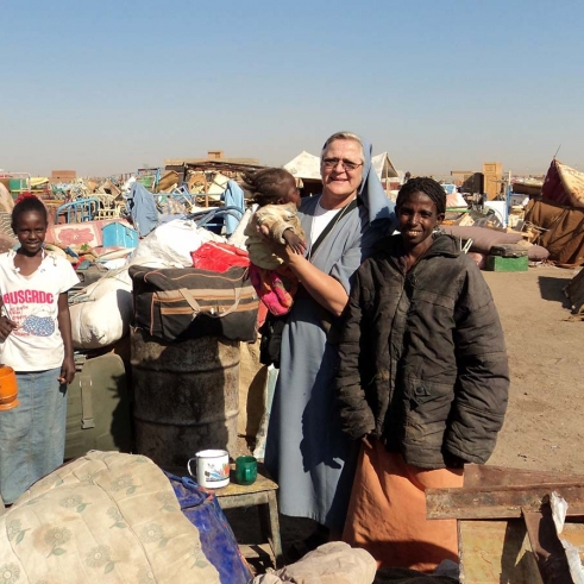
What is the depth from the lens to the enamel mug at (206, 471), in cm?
303.9
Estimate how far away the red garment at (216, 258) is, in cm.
451.6
